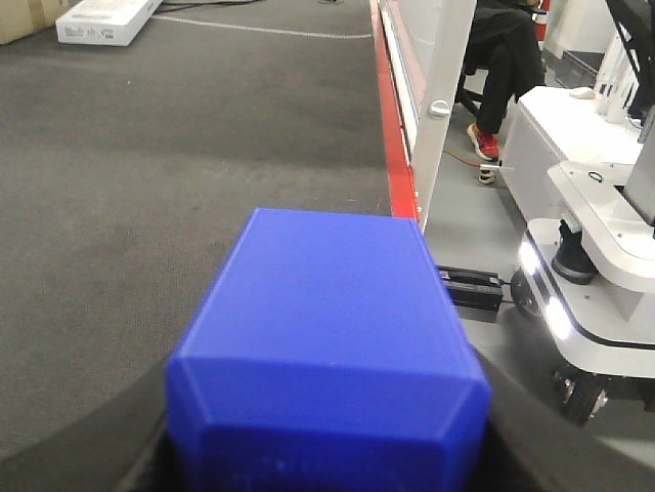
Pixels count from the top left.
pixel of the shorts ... can't see any shorts
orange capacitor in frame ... no
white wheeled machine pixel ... 599,268
